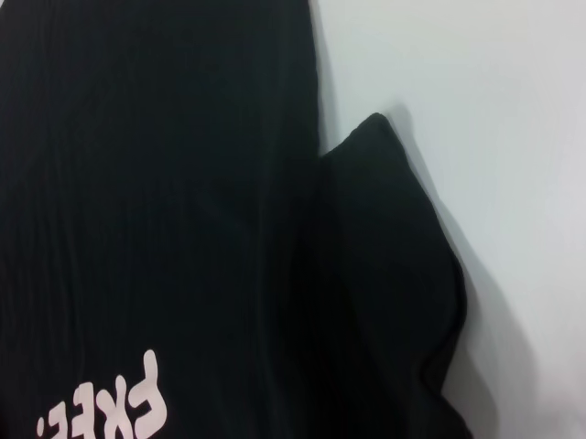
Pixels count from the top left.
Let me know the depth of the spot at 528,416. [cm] 18.3 centimetres
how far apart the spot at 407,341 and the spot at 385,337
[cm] 1.0 centimetres
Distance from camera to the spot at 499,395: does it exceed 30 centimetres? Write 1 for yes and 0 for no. 0
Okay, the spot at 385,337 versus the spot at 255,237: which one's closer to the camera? The spot at 385,337
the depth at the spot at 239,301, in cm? 28.4 centimetres
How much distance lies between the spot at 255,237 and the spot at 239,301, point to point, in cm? 3.4 centimetres
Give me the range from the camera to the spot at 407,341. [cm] 21.4 centimetres
